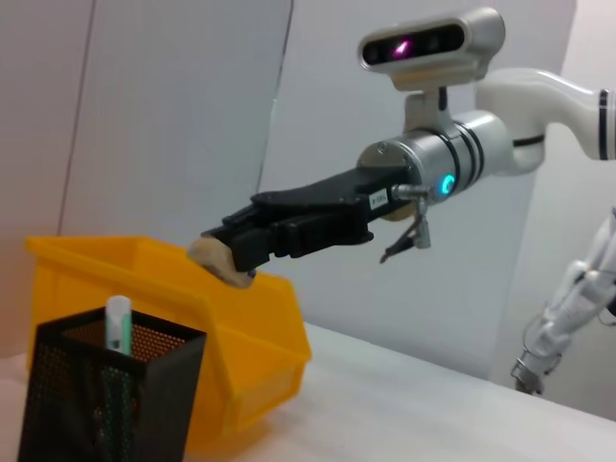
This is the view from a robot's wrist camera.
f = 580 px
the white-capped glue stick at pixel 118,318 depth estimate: 0.370 m.
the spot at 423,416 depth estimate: 0.614 m.
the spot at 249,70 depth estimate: 0.818 m.
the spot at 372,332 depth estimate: 0.876 m.
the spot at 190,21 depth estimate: 0.673 m.
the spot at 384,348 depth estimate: 0.833 m.
